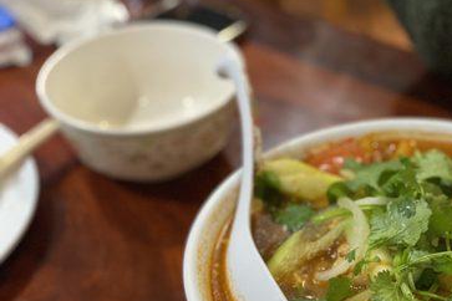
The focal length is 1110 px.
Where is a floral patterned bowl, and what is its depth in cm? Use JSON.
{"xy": [141, 98], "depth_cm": 81.6}
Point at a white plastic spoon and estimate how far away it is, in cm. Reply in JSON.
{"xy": [243, 244], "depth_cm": 57.2}
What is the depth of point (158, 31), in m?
0.802
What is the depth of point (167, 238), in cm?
68.3
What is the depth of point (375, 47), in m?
0.872
